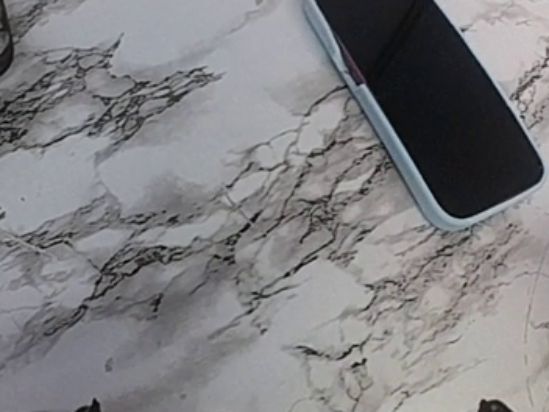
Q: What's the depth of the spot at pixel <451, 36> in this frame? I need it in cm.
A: 26.5 cm.
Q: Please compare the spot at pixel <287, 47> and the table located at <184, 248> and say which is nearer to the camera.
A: The table located at <184, 248>.
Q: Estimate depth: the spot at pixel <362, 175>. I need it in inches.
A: 9.5 in.
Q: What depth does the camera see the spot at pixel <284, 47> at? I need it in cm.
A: 26.4 cm.
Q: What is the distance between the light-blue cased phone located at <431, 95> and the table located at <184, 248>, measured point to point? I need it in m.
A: 0.138 m.
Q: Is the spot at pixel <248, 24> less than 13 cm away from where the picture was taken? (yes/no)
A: No.
